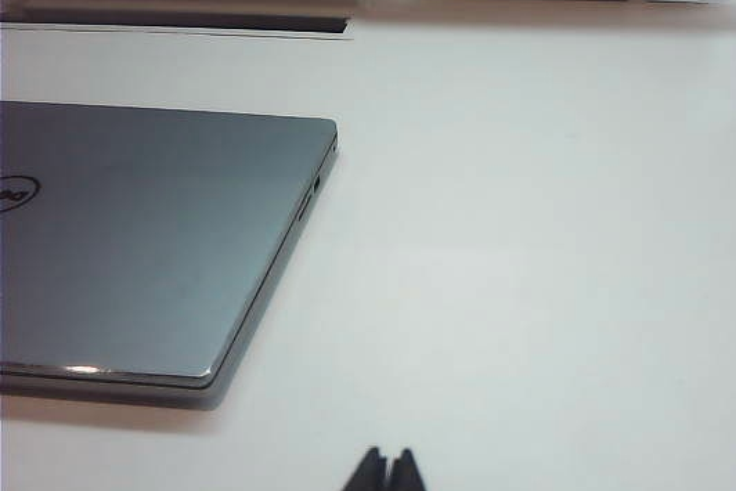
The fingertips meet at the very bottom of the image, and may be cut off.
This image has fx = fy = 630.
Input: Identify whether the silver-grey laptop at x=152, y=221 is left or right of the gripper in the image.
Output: Left.
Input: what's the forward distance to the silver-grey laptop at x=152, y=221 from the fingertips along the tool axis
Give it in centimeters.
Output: Roughly 21.5 centimeters.
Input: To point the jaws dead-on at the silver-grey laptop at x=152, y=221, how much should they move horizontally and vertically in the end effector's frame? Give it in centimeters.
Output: Left: 14.9 centimeters, then down: 8.5 centimeters.
